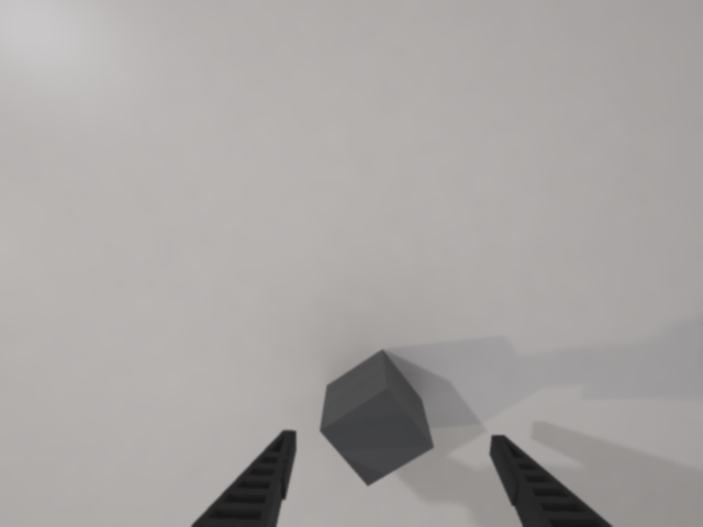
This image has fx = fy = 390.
Would you need to slide right to line up with point [12, 48]? Answer yes or no.

no

Camera-to-block range? [inches]

approx. 5.9 inches

How far does the hand have to reach forward to get level with point [12, 48]? [inches]

approx. 1.2 inches

